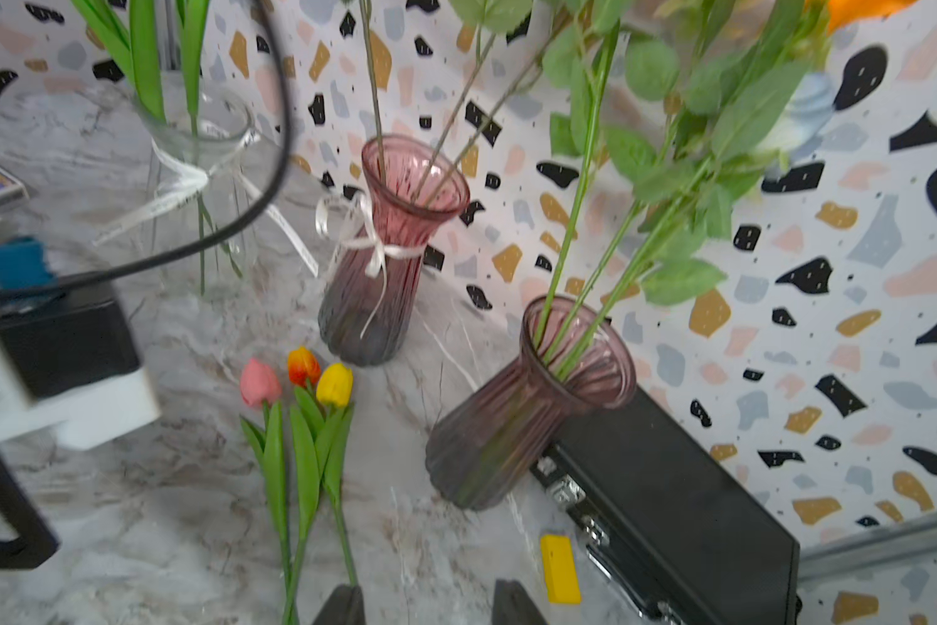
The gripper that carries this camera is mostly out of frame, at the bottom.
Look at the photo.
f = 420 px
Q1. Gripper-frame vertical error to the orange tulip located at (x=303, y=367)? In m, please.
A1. Shift 0.108 m down.

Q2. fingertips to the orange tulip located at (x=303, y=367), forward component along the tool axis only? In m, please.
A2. 0.321 m forward.

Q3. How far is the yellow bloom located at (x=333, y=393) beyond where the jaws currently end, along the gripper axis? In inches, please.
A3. 11.7 in along the approach axis.

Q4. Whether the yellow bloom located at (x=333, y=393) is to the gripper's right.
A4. no

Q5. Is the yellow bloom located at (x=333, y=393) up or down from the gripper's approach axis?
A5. You'd move down.

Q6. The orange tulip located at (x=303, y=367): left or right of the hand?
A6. I'd say left.

